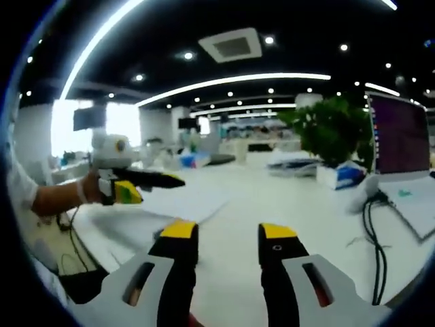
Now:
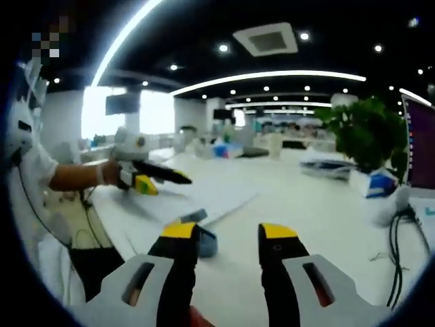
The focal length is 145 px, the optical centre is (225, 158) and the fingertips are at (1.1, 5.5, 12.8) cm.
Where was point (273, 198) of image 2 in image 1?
[244, 202]
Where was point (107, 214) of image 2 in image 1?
[90, 233]
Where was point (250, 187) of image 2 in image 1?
[221, 193]
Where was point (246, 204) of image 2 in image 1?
[218, 212]
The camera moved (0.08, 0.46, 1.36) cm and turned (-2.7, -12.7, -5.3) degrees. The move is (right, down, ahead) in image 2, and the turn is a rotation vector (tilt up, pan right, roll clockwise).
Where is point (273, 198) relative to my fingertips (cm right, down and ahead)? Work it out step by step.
Same point in image 1: (244, 202)
Lens distortion: small
Corrected for the turn = (244, 202) rotated by (2.7, 12.7, 5.3) degrees = (274, 200)
Shift in y = 200 - 198 = 2 px, too small to triangulate
Estimated depth ≈ 28.8 cm
Right of the camera ≈ 10.1 cm
Down from the camera ≈ 8.5 cm
From the fingertips = (right, down, depth) - fingertips = (10.1, 8.5, 28.8) - (1.1, 5.5, 12.8) = (9.0, 3.0, 16.0) cm
Would closing now pinch that exact spot? no
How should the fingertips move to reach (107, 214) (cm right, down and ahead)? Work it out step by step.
Same point in image 1: (90, 233)
Lens distortion: too large to triangulate
Estimated depth ≈ 19.3 cm
Right of the camera ≈ -22.8 cm
Down from the camera ≈ 10.7 cm
From the fingertips = (right, down, depth) - fingertips = (-22.8, 10.7, 19.3) - (1.1, 5.5, 12.8) = (-23.9, 5.2, 6.5) cm
Would closing now pinch that exact spot? no
